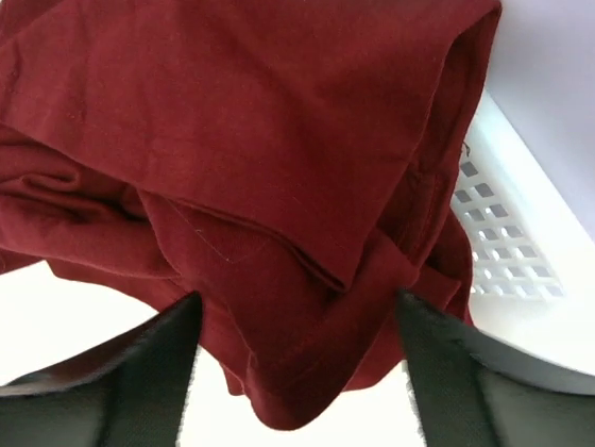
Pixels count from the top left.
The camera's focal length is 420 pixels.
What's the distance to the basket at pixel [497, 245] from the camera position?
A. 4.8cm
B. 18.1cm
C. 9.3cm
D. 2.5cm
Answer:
B
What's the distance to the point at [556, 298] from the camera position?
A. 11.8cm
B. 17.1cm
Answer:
B
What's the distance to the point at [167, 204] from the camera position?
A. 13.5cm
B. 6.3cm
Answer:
A
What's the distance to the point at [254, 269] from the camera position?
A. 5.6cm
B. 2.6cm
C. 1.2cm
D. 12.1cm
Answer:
D
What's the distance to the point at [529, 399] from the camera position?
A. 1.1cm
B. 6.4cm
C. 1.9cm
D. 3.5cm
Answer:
B
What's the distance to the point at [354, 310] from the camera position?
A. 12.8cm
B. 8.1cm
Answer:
A
